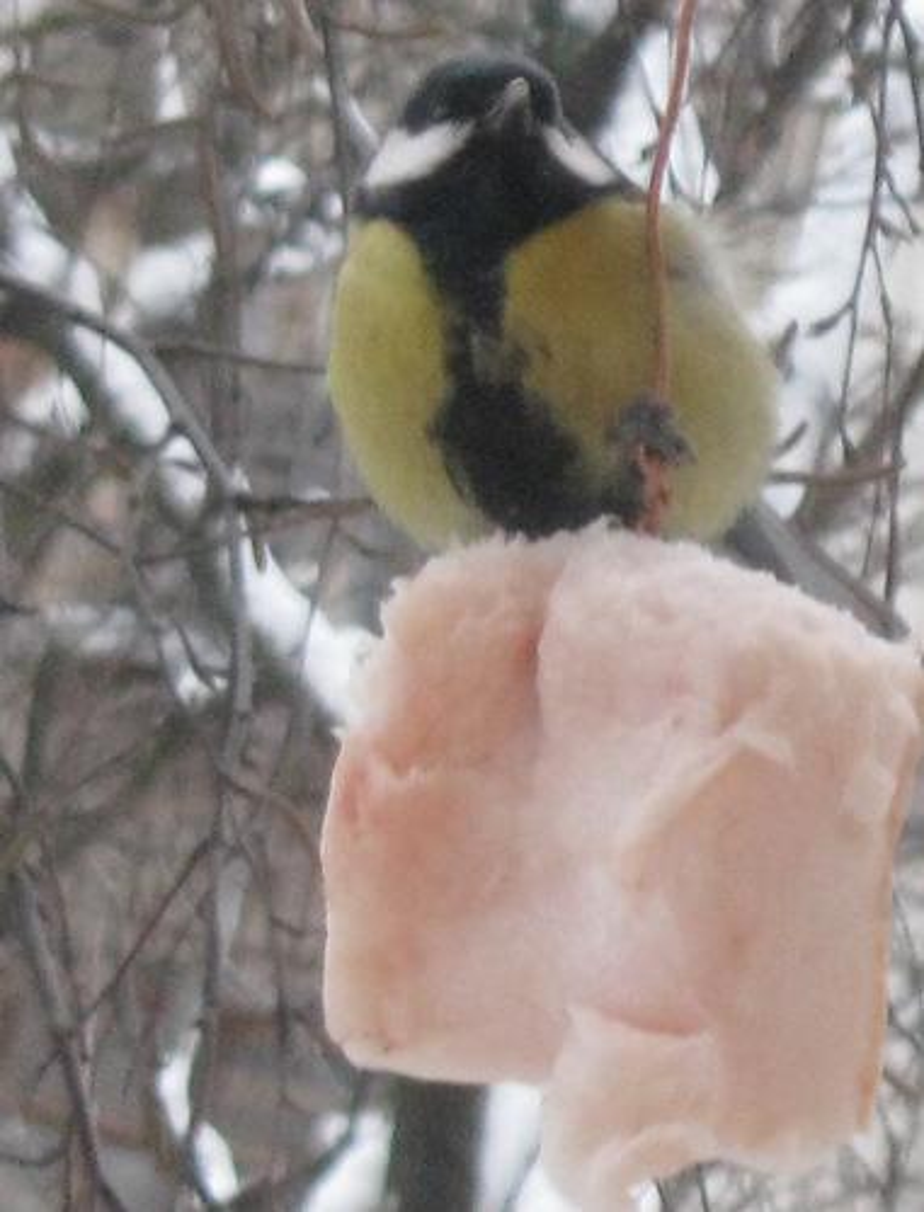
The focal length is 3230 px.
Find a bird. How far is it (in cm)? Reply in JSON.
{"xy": [532, 328], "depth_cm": 46.7}
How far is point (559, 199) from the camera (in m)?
0.474
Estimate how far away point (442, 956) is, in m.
0.367
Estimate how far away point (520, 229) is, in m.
0.471
